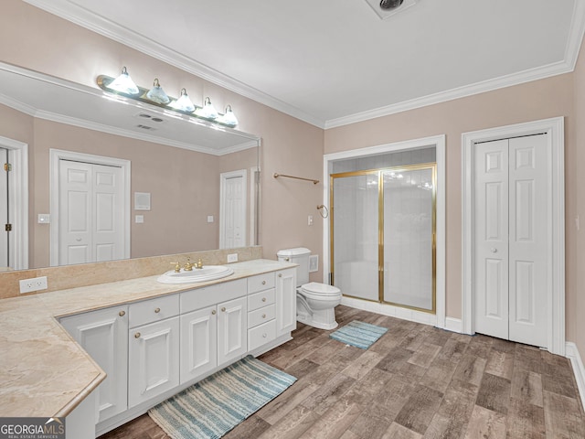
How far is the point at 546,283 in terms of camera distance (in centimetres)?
261

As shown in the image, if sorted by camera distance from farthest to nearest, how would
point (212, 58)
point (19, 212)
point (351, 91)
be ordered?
point (351, 91)
point (212, 58)
point (19, 212)

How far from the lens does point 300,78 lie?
9.15ft

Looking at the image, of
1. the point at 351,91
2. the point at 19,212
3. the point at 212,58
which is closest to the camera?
the point at 19,212

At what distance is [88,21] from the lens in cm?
189

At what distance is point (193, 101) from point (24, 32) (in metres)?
1.12

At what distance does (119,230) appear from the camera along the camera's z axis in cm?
209

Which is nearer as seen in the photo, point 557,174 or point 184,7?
point 184,7

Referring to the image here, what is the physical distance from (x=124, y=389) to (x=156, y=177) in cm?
150

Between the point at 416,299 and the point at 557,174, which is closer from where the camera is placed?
the point at 557,174

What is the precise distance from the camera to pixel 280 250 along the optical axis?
341 cm

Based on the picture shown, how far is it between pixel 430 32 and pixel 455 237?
1985 mm

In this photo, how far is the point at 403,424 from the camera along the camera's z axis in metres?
1.73

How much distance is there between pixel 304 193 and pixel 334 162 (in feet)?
2.57

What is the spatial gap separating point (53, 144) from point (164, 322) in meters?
1.35

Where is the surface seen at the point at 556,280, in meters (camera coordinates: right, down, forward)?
(2.36, 0.54, 2.51)

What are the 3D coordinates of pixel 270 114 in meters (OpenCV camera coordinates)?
(-0.26, -1.22, 3.27)

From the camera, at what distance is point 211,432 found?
1.65m

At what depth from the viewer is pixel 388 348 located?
8.87 feet

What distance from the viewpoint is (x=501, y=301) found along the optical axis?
2.86m

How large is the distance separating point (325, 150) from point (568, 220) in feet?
8.94

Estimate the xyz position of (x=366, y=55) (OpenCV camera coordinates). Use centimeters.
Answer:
(63, -140, 240)

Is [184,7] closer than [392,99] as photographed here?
Yes
